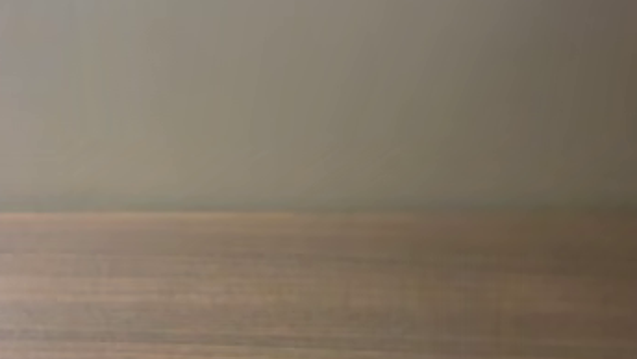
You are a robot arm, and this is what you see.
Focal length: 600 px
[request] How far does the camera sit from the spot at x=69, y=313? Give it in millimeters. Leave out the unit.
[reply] 452
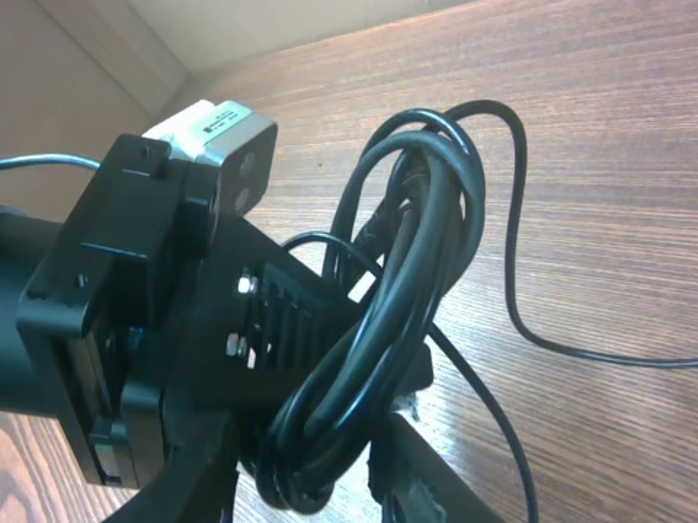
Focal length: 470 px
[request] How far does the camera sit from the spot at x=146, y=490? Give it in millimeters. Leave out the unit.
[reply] 60
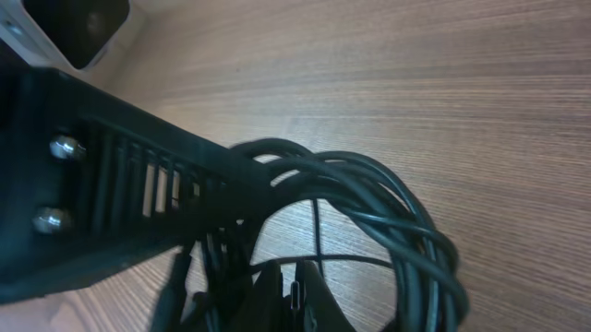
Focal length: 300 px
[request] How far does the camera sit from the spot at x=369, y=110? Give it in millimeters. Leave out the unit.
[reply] 296
